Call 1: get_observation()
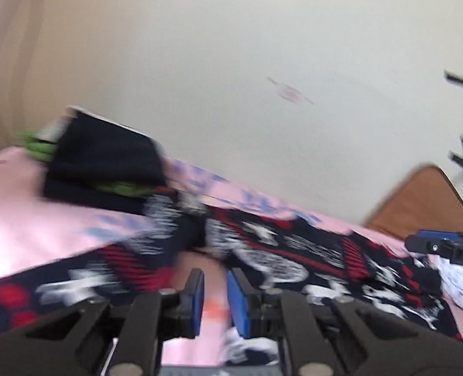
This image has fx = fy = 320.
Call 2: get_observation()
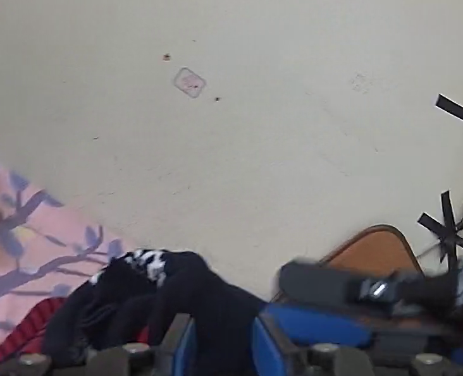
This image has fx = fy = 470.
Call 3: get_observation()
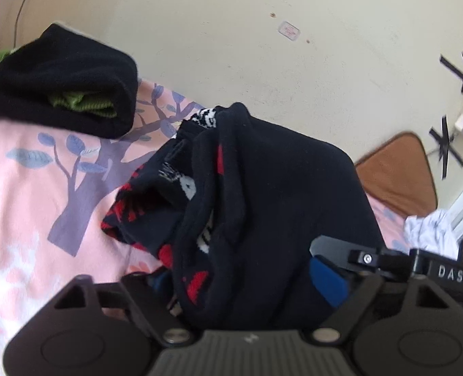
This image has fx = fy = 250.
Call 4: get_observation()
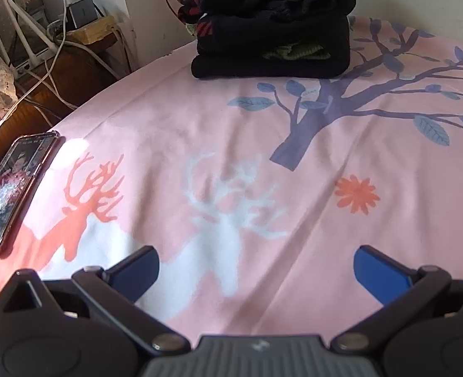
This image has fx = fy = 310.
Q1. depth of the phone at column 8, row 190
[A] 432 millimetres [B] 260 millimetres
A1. [B]

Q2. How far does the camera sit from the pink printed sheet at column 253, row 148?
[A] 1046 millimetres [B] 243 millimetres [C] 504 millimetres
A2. [B]

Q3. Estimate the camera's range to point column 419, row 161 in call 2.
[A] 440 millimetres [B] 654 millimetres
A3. [B]

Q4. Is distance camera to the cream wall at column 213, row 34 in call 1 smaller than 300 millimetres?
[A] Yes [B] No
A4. [B]

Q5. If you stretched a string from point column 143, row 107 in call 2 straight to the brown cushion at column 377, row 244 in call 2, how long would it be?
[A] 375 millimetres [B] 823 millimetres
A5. [A]

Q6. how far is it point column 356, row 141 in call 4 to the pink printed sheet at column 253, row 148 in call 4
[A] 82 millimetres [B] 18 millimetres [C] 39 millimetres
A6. [A]

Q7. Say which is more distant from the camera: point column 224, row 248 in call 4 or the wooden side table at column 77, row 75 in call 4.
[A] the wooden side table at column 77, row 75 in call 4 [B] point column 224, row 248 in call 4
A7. [A]

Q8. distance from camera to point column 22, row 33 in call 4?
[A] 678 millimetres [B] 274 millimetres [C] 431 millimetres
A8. [C]

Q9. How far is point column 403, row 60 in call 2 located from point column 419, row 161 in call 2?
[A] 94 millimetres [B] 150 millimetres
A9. [B]

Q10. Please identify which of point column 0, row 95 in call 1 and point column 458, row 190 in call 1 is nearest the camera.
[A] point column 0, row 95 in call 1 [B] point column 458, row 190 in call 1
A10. [A]

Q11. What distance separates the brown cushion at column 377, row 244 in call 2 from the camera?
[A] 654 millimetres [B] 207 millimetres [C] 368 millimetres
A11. [A]

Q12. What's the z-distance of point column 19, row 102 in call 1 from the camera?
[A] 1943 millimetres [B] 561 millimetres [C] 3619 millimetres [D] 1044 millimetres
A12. [B]

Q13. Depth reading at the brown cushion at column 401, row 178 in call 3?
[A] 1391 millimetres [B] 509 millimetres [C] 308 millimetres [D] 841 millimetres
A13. [B]

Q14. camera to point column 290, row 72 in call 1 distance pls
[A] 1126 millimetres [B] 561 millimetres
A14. [B]

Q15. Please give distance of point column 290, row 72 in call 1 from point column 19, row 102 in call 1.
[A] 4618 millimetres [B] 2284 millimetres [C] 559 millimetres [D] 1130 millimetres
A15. [C]

